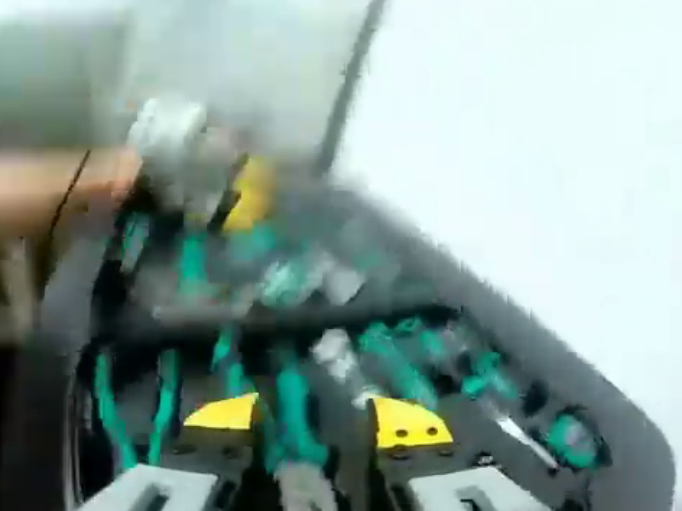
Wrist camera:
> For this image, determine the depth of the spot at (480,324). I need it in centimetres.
32.3 centimetres or so.
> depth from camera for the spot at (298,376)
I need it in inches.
Roughly 7.6 inches from the viewpoint.
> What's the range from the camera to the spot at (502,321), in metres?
About 0.370 metres from the camera.
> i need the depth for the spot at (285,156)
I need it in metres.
It's about 0.996 metres away.
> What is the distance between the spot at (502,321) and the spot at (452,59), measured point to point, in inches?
Just about 23.3 inches.
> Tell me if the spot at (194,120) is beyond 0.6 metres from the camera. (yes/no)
no
